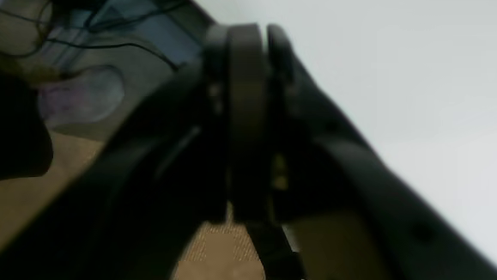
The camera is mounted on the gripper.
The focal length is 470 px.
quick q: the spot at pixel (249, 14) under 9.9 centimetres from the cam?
no

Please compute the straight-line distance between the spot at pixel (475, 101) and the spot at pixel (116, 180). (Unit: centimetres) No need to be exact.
14 centimetres

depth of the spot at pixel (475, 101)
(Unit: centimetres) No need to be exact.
17 centimetres

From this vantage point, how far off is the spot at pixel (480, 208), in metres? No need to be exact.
0.17 metres

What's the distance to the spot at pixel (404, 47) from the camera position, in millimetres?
164 millimetres

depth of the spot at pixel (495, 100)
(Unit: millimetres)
166 millimetres

